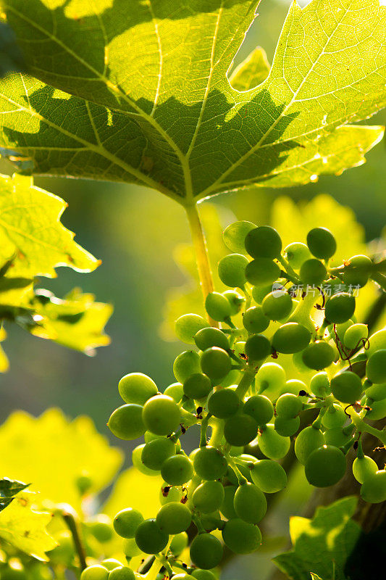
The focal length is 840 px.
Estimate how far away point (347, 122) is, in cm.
26.5
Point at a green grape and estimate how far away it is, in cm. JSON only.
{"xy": [250, 503], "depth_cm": 22.8}
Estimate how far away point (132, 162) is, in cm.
29.2
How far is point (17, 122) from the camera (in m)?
0.276
